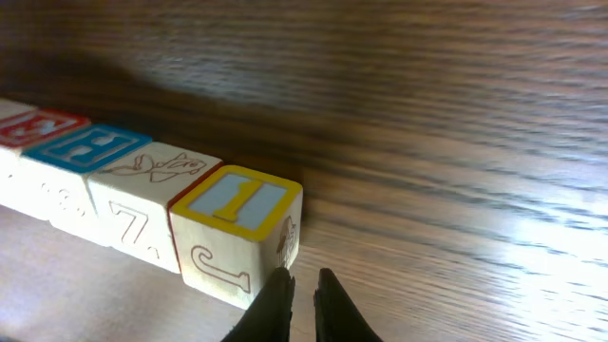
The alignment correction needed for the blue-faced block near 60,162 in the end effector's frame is 3.2 inches to the left and 1.2 inches up.
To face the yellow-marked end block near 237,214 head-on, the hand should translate 0.7 inches to the left and 0.9 inches up.
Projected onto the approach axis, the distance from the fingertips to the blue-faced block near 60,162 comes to 0.8 inches.
